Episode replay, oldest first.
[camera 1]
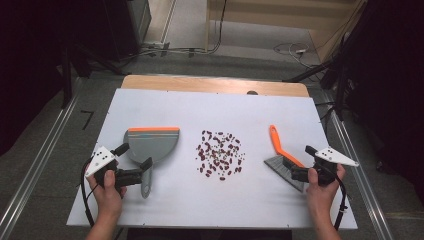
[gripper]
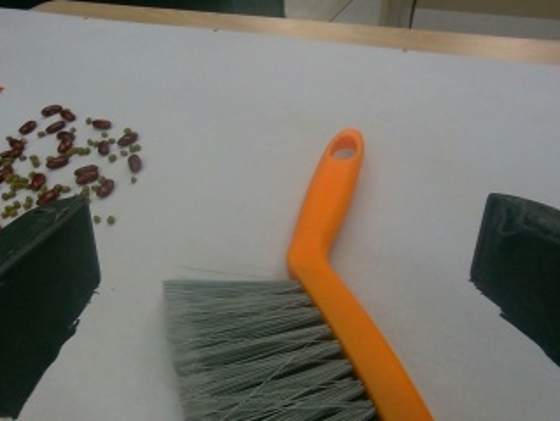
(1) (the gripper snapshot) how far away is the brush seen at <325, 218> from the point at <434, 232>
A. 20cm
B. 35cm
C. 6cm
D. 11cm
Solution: C
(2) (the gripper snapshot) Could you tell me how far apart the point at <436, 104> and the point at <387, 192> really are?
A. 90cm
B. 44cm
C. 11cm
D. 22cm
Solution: C
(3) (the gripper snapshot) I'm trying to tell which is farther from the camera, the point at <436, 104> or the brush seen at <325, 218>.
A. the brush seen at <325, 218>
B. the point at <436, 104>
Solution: B
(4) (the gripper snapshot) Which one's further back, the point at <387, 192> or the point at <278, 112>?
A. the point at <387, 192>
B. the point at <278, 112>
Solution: B
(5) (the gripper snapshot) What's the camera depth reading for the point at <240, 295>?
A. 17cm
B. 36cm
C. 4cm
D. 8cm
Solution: A
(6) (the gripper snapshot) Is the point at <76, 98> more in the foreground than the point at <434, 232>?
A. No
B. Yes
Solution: A
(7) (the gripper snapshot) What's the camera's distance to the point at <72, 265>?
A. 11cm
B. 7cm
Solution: B
